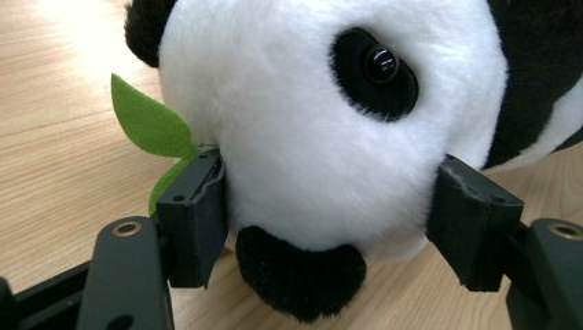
Operator: Tell me the distance from the viewpoint to the green leaf at pixel column 147, row 124. Measure in millimeters. A rough figure will do. Just the number.
Robot: 94
Operator: Could you estimate how far point column 107, row 32 is from the camera (millimeters)? A rough figure will do. Just the number.
Robot: 197
Operator: Determine whether point column 48, row 90 is positioned farther from the camera than point column 495, row 94. (yes/no)
Robot: yes
